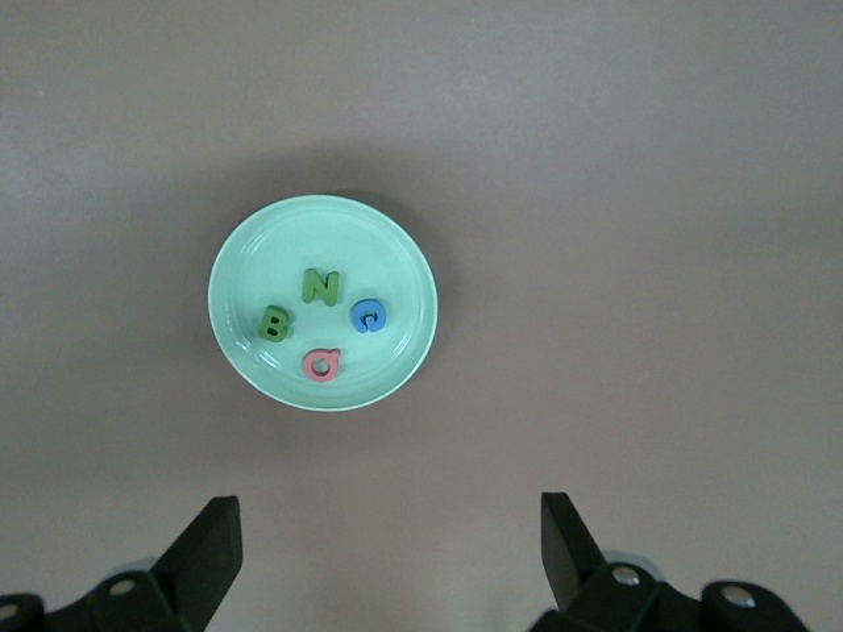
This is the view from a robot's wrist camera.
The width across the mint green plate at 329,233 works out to 0.198 meters.
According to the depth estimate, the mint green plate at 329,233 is 0.442 meters from the camera.
